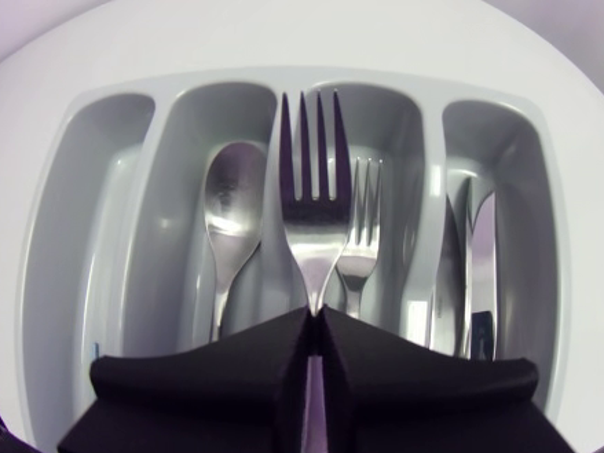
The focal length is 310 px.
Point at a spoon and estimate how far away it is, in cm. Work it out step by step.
Pixel: (229, 193)
Endpoints: (225, 306), (237, 140)
Apparent span = sqrt((237 - 225)^2 + (306 - 140)^2) = 166 px
True span ≈ 9.0 cm
Distance from the camera = focal length * true span / apparent span = 310 * 9.0 / 166 = 16.8 cm
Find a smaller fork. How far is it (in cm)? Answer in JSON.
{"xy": [361, 219], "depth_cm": 16.3}
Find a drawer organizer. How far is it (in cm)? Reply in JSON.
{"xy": [70, 193], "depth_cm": 15.2}
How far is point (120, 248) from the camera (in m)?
0.117
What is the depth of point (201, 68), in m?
0.216
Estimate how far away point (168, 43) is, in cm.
23.2
